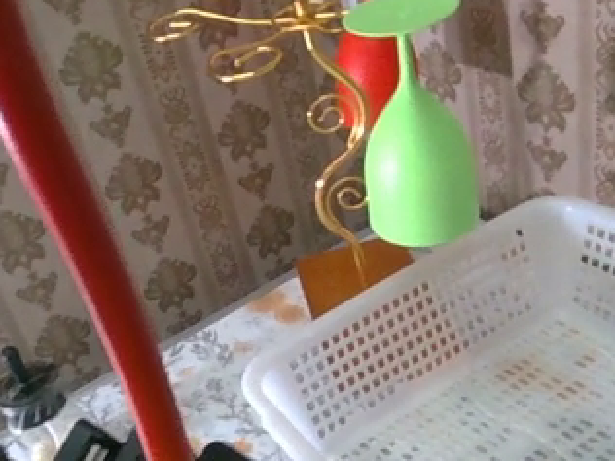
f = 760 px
Tell me the distance between the camera and the spot at pixel column 610, row 47.
68.4 centimeters
Find the distance between the spot at pixel column 555, row 82 and the spot at pixel column 90, row 0.
44.3 centimeters
Give me the depth of the spot at pixel column 588, row 6.
68.4 centimeters
What's the depth of the spot at pixel column 32, row 316 in this frame?
79.2 centimeters
Kindly provide the distance between the spot at pixel column 158, row 214 and the spot at pixel column 32, row 316.
17.9 centimeters
If I'm looking through this camera, how far away is the spot at pixel column 158, row 214?
84.0 centimeters
